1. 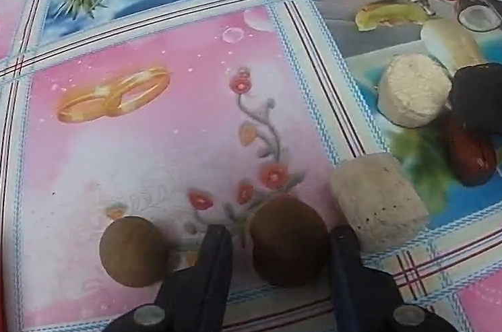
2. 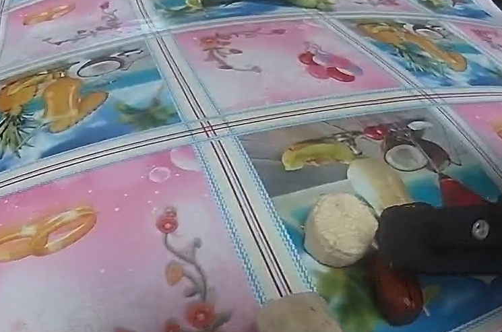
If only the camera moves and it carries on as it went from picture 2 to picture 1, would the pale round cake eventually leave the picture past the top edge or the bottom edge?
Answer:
the top edge
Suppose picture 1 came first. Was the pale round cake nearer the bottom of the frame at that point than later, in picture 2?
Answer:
no
